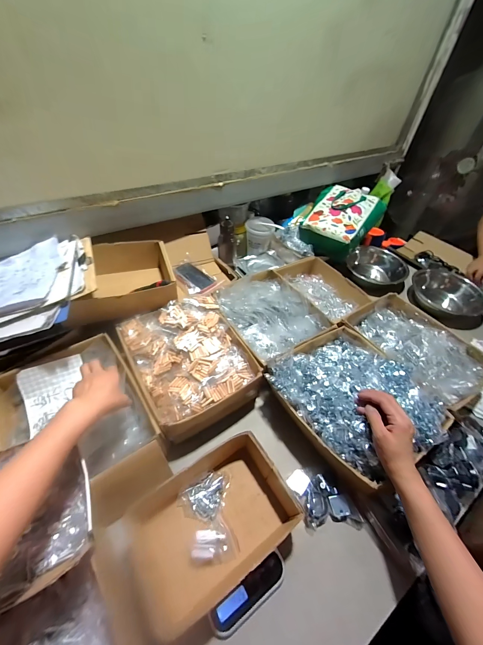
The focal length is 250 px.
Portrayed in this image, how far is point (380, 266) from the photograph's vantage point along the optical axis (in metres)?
1.085

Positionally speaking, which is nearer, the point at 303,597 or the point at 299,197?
the point at 303,597

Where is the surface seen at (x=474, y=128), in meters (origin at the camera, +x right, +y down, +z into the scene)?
(1.592, -1.328, 1.721)

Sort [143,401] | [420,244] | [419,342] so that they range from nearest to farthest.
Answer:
1. [143,401]
2. [419,342]
3. [420,244]

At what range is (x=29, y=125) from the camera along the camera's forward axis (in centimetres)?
53.2

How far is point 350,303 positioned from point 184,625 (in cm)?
88.5

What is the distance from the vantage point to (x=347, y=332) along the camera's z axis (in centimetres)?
70.6

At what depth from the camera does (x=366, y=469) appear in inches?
19.24

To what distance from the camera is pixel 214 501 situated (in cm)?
48.9

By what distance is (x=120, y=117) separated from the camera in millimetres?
619

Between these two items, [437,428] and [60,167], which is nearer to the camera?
[437,428]

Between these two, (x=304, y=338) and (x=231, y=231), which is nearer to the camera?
(x=304, y=338)

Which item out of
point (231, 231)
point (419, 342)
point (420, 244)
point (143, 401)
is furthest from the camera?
point (420, 244)

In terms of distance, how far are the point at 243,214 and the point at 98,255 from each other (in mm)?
541

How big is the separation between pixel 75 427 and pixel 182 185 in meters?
0.707

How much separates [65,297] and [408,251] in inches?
60.31

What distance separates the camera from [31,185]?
580 mm

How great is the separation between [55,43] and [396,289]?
125.6cm

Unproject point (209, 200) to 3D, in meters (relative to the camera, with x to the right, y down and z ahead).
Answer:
(-0.105, -0.398, 0.826)

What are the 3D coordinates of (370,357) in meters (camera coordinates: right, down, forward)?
(0.325, 0.088, 0.634)

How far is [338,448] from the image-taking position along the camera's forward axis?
498 mm

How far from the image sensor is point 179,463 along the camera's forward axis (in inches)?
22.62

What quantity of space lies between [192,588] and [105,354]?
1.707ft
